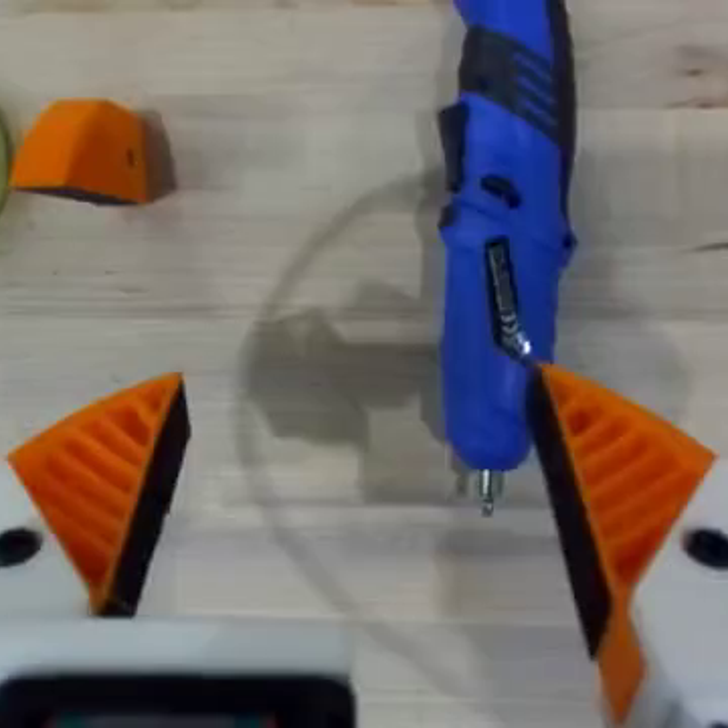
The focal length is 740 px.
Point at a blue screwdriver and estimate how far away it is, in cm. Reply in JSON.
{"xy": [508, 118], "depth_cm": 28.9}
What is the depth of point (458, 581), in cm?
35.3
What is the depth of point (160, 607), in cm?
36.7
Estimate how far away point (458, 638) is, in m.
0.357
